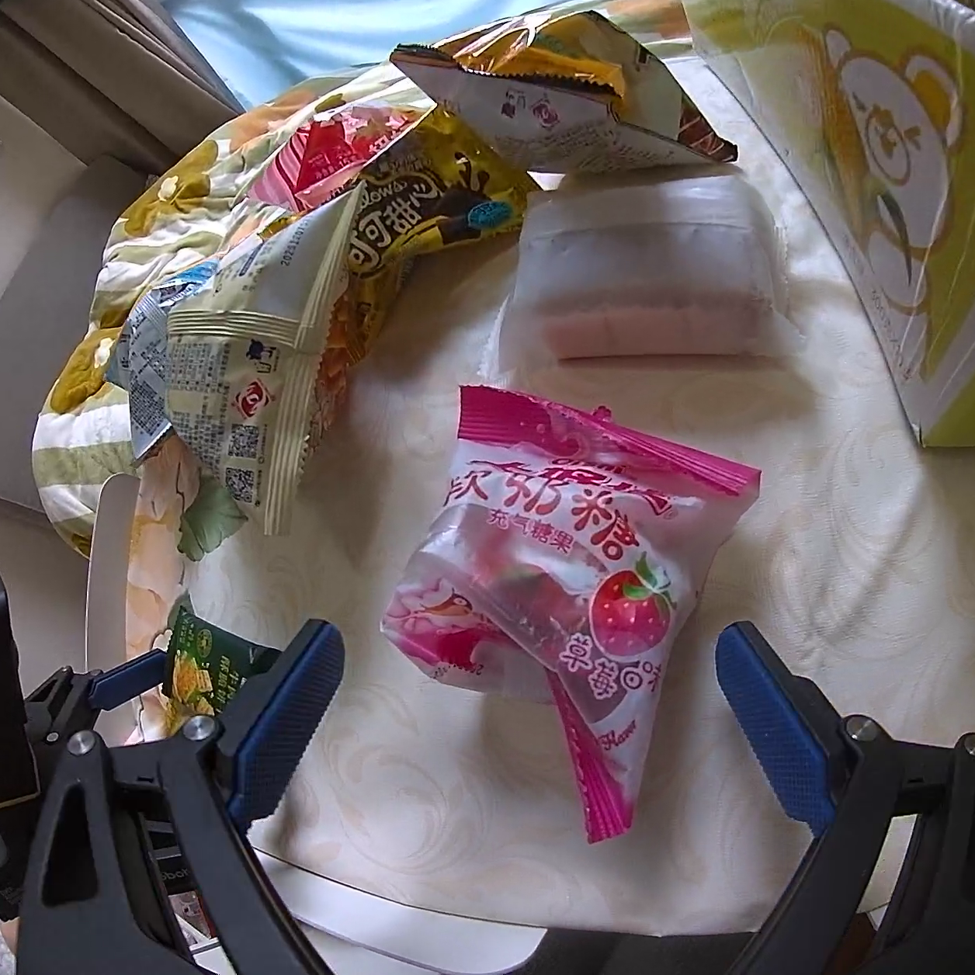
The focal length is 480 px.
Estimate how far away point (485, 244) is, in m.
0.19
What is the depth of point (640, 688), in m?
0.09
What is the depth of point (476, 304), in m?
0.18
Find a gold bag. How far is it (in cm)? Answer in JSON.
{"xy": [549, 106], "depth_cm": 12.0}
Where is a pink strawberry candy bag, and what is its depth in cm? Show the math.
Location: (564, 580)
Opposite edges: (413, 555), (670, 653)
Apparent size = sqrt((670 - 413)^2 + (653 - 555)^2) = 275 px
Physical size ≈ 6.1 cm
Distance = focal length * physical size / apparent size = 480 * 6.1 / 275 = 10.6 cm
